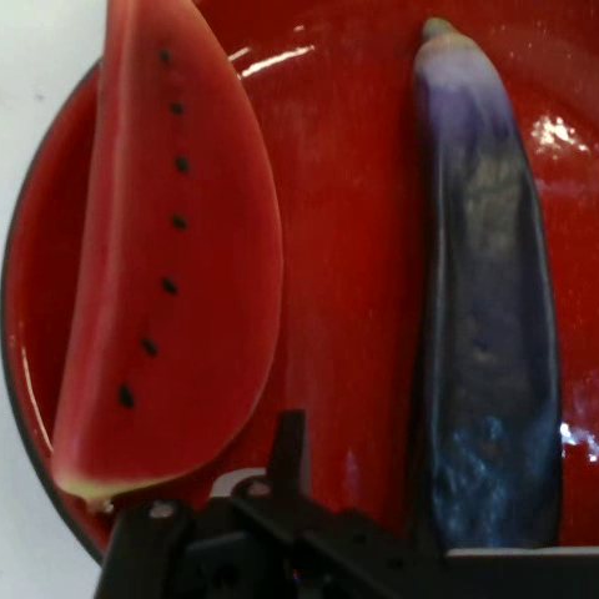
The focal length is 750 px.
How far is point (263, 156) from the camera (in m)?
0.243
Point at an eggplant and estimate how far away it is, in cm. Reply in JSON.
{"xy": [489, 411], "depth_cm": 19.9}
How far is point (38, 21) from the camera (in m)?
0.306
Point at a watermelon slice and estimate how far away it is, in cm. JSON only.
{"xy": [174, 336], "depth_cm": 19.4}
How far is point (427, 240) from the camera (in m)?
0.224
